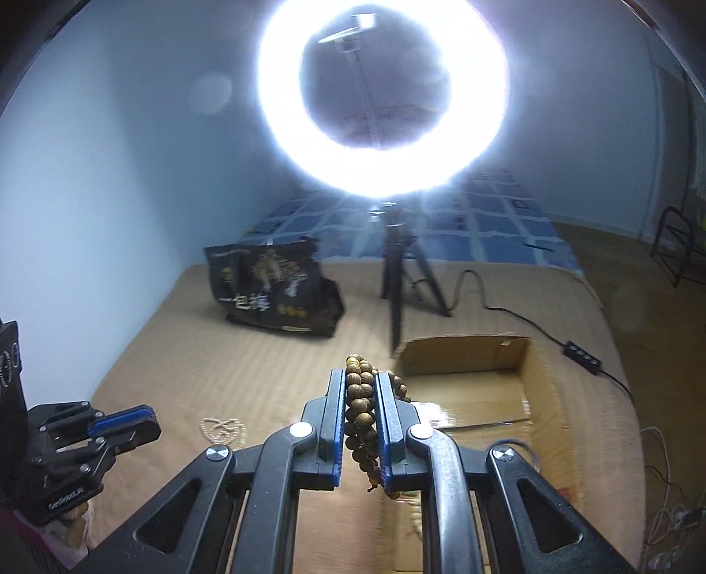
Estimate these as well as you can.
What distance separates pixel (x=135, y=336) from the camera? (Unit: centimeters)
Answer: 51.0 cm.
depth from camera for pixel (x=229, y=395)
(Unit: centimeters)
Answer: 35.9 cm.
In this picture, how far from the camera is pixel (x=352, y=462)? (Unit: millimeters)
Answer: 265 mm.
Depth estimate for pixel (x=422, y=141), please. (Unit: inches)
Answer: 8.8 in.
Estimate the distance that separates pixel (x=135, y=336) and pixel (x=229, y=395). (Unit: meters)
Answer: 0.393 m.
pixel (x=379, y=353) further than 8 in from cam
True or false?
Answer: True.
